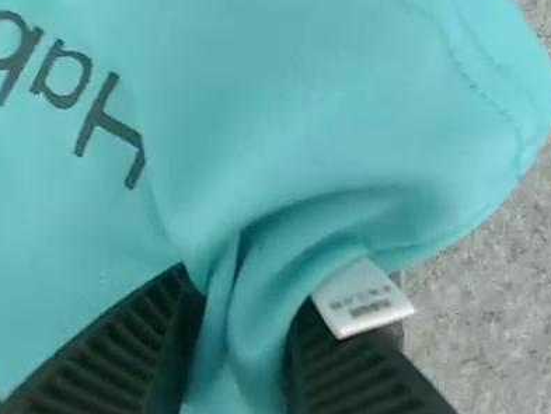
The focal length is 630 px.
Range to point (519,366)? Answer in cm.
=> About 23.8 cm.
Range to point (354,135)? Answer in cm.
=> About 11.8 cm.
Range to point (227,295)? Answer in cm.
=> About 12.2 cm.
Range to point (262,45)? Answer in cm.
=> About 12.0 cm.
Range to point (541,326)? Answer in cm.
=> About 23.6 cm.
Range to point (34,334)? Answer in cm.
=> About 14.0 cm.
